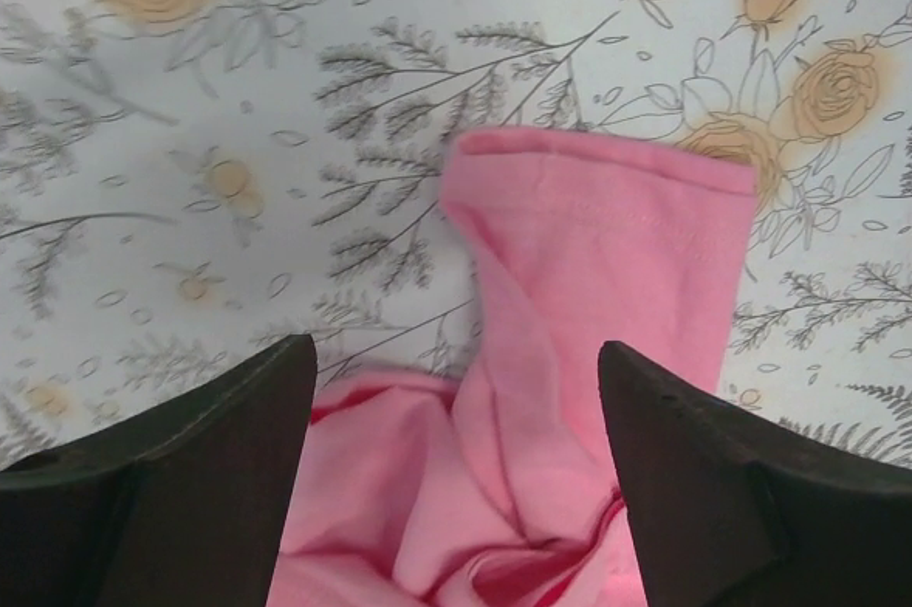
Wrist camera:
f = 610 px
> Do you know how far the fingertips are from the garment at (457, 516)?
Around 3.4 in
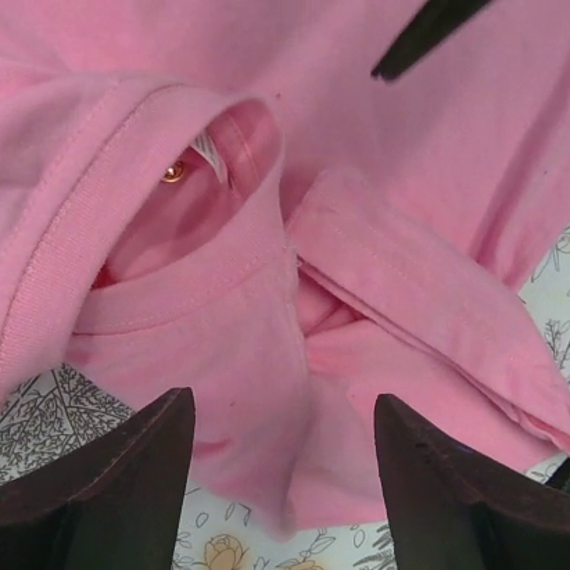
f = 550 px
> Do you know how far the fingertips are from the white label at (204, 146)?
Around 3.2 in
